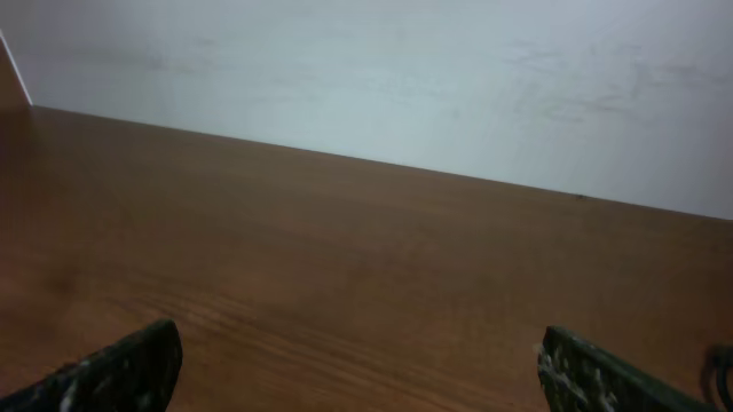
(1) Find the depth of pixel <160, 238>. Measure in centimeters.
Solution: 42.4 cm.
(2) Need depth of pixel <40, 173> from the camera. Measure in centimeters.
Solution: 55.9 cm.
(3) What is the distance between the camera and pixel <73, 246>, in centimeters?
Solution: 40.4 cm.
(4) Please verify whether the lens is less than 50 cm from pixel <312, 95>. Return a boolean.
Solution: False
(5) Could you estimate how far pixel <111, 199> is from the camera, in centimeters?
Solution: 49.9 cm.
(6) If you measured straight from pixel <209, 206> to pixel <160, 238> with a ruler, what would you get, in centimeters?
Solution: 8.4 cm.
